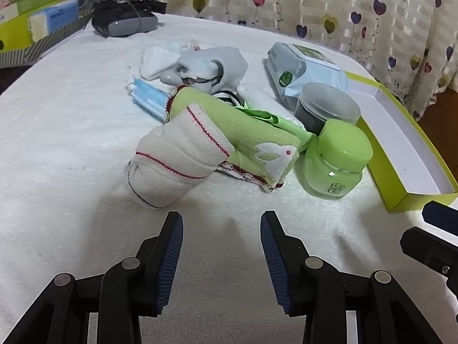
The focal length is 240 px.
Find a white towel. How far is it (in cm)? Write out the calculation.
Location: (181, 152)
Edge pixels: (132, 191), (215, 125)
Size in pixels = √((215 - 132)² + (191 - 125)²) = 106 px
Actual size ≈ 7.0 cm
Distance from the camera = focal length × actual size / size in pixels = 240 × 7.0 / 106 = 15.8 cm
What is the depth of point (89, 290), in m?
0.065
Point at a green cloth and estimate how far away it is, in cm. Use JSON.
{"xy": [266, 152], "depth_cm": 17.5}
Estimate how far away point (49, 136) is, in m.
0.206
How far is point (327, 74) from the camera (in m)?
0.270
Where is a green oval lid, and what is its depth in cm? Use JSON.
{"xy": [345, 147], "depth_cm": 17.1}
